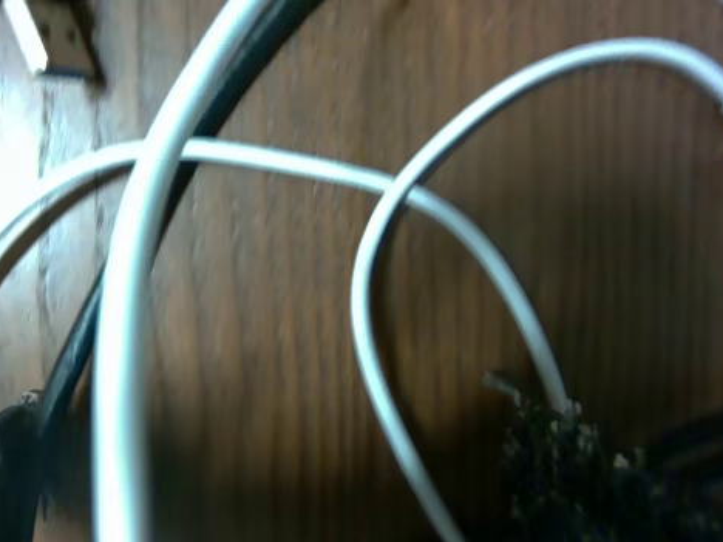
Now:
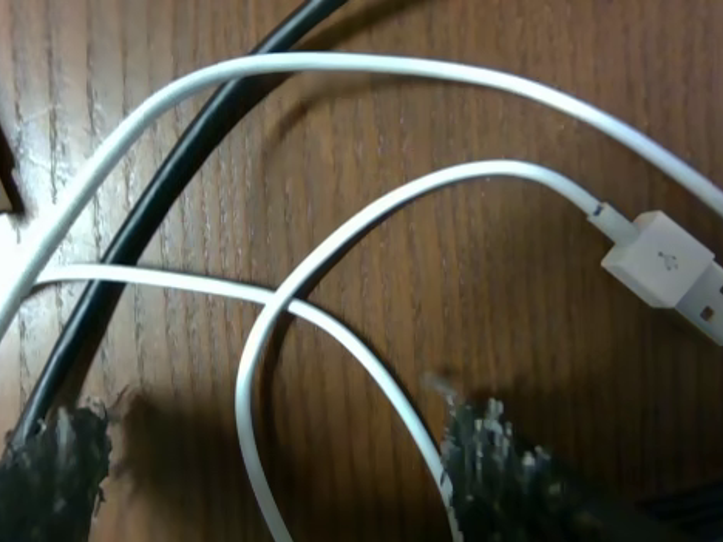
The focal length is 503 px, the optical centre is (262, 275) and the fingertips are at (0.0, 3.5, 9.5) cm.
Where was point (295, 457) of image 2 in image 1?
[400, 361]
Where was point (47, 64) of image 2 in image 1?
out of view
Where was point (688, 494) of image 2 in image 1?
out of view
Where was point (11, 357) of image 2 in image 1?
[86, 249]
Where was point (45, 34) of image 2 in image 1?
out of view
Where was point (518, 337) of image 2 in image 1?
[639, 236]
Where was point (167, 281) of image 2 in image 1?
[272, 161]
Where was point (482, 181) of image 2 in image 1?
[615, 66]
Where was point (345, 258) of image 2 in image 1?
[467, 144]
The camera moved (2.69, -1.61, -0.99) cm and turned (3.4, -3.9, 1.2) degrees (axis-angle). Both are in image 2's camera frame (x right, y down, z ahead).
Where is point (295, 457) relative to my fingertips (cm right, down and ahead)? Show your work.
Match in image 1: (400, 361)
Lens distortion: small
With the camera's turn undone = (400, 361) rotated by (-3.4, 3.9, -1.2) degrees = (442, 391)
Shift in x = 442 - 295 = 147 px
Pixels from centre = 442 - 262 = 180 px
Depth = (focal length * move right - pixels from centre * move ahead) / shift = (503 * 2.69 - 180 * (-0.99)) / 147 = (1353.07 - (-178.2)) / 147 = 1531.27 / 147 = 10.4 cm
Right of the camera = (x - centre x) * depth / focal length = (295 - 262) * 10.4 / 503 = 0.7 cm
Down from the camera = (y - centre y) * depth / focal length = (457 - 275) * 10.4 / 503 = 3.8 cm
From the fingertips = (right, down, depth) - fingertips = (0.7, 3.8, 10.4) - (0.0, 3.5, 9.5) = (0.7, 0.3, 0.9) cm
Between the fingers? maybe
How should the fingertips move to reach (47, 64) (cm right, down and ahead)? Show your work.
Match in image 1: out of view, so can't triangulate
Estimated depth ≈ 10.2 cm
Right of the camera = (x - centre x) * depth / focal length = (47 - 262) * 10.2 / 503 = -4.4 cm
Down from the camera = (y - centre y) * depth / focal length = (64 - 275) * 10.2 / 503 = -4.3 cm
From the fingertips = (right, down, depth) - fingertips = (-4.4, -4.3, 10.2) - (0.0, 3.5, 9.5) = (-4.4, -7.8, 0.7) cm
Between the fingers? no
